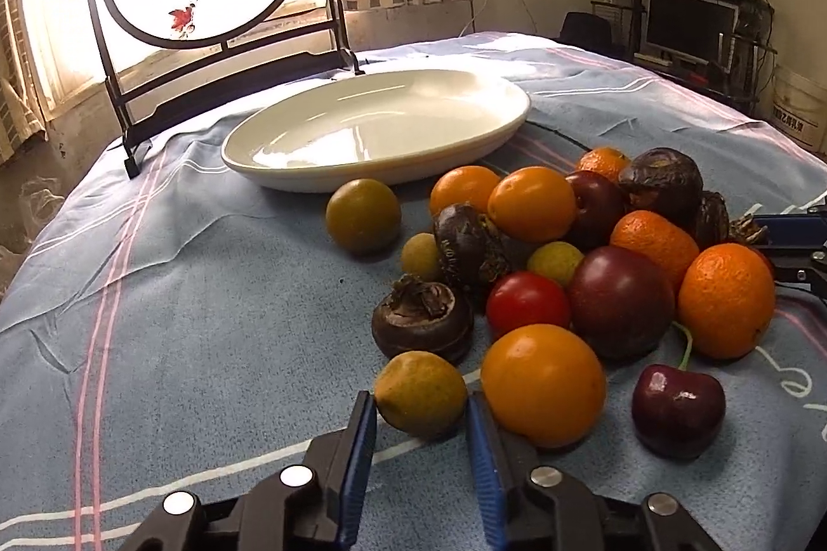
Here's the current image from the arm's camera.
Would a student be correct in claiming the camera is closer to the red tomato near (528, 304) than to the cherry near (677, 411)?
A) yes
B) no
Answer: B
After spinning the image a half circle, would the cherry near (677, 411) lie left or right of centre?
A) right
B) left
Answer: B
To nest the red tomato near (528, 304) onto the cherry near (677, 411), which horizontal direction must the red tomato near (528, 304) move as the camera sees it: right or left?
A) right
B) left
Answer: A
The gripper is over the dark plum near (622, 302) and must go to the small yellow-green fruit near (420, 394). Which way across the image should it move, left or right?
A) left
B) right
Answer: A
Relative to the small yellow-green fruit near (420, 394), does the single yellow-green fruit near (363, 216) belong to the background or the foreground of the shot?
A) the foreground
B) the background
Answer: B
